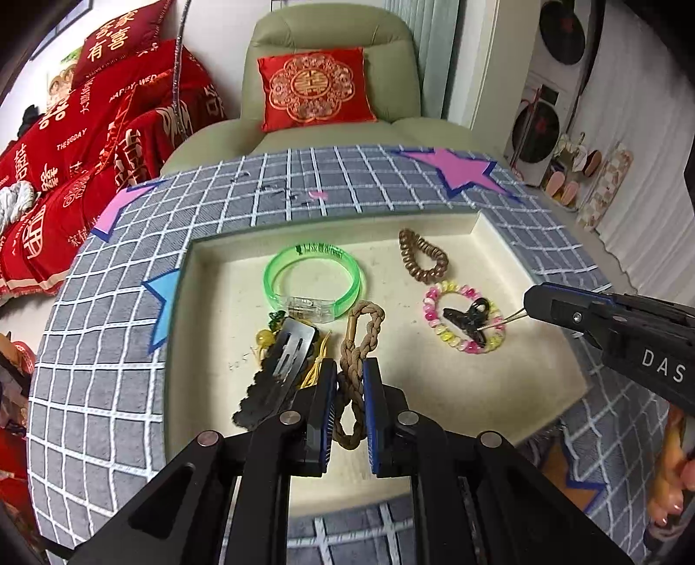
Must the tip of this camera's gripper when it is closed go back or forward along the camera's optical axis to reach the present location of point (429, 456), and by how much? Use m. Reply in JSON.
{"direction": "back", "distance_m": 0.069}

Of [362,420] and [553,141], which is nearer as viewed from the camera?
[362,420]

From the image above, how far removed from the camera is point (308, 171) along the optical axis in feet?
1.131

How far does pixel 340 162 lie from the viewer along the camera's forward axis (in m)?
0.366

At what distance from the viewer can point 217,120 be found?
1071mm

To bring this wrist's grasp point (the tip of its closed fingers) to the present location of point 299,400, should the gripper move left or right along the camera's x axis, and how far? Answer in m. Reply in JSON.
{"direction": "left", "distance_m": 0.019}

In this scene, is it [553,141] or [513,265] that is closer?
[513,265]

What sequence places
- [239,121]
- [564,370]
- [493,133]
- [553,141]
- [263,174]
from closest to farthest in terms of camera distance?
[564,370], [263,174], [239,121], [493,133], [553,141]

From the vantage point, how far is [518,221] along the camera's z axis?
1.032ft

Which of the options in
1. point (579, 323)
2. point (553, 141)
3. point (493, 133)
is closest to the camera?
point (579, 323)

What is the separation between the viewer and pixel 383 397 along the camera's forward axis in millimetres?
91

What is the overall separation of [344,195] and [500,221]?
0.681 feet

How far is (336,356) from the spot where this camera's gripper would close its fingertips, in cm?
5.0

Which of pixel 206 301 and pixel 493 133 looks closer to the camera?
pixel 206 301

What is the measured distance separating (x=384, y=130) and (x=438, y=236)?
26.81 inches

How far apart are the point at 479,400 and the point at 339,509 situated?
0.120m

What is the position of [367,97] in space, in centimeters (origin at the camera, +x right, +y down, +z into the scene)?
(6.7, -78.8, 84.2)

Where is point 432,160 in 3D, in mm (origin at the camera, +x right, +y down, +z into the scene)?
(141, -236, 403)

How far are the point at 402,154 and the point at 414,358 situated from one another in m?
0.365

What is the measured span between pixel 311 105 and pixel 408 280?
0.856 metres

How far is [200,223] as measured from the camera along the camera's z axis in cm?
26.9

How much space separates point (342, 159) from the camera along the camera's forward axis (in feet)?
1.229

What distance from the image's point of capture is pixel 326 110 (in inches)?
30.06

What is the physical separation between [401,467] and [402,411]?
0.066ft

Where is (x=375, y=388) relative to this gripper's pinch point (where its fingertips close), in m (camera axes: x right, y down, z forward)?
(0.010, -0.001, -0.034)

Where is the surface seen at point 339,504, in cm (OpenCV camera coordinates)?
(-0.6, 10.4, 10.6)

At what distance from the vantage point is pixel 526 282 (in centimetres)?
20.7
